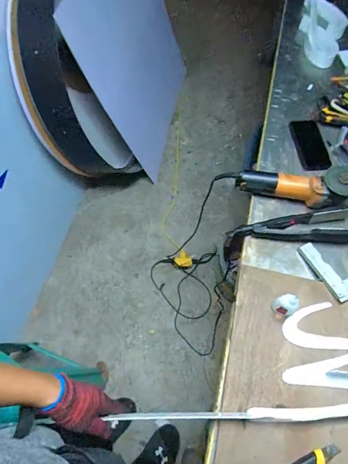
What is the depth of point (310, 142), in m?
0.939
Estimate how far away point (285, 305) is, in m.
0.652
